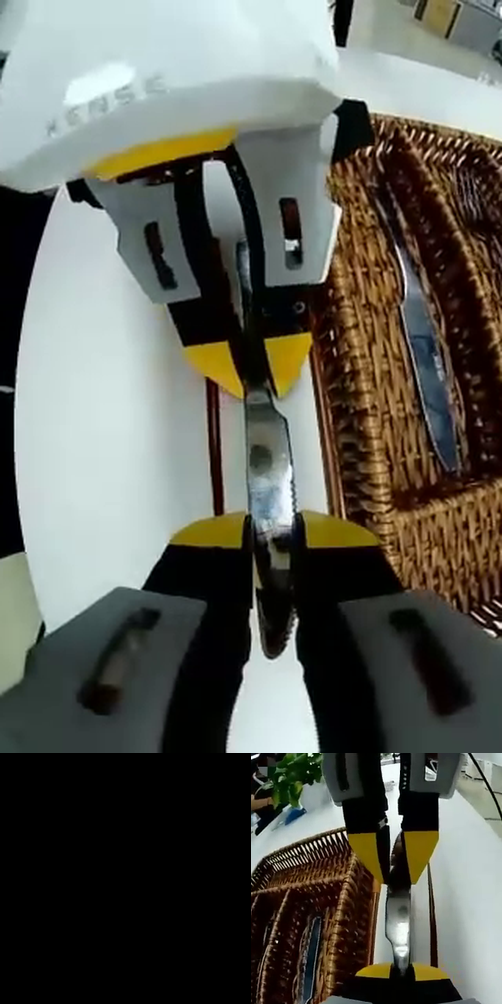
> Depth estimate for the white table at [481, 918], please. (in inches)
4.8
> Distance of pixel [310, 819] relative to the white table at [481, 918]? (in inches)
22.5
> How far off is pixel [410, 874] from whoever took this picture? (in inches)
4.4
> How far is pixel [375, 922] from where the picture was taken? (in inches)
6.2
> Camera-to-pixel [446, 854] range? (in inches)
7.7
> camera-to-pixel [320, 915] minus camera-to-pixel [292, 975]? (in inches)
1.9
